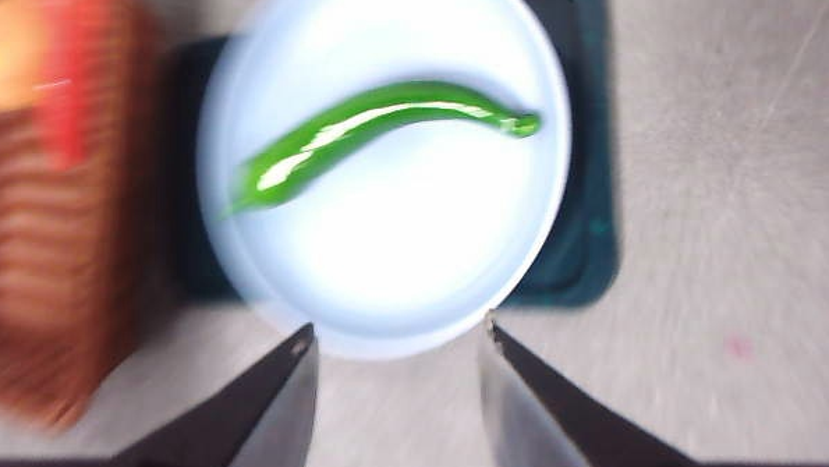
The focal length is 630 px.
> Before grasping, the arm should get the black tray near x=573, y=269 into the image centre. Should the camera yaw right or left?
Right.
> Scanning the image from right to left, would you reach the long glossy green pepper near x=279, y=172 after or before the gripper?
After.
> If the long glossy green pepper near x=279, y=172 must leave the photo by the nearest side, which way does it travel, right or left?
Left.
> To tow the black tray near x=573, y=269 toward the nearer side edge of the picture, do you pull it right?
Yes.
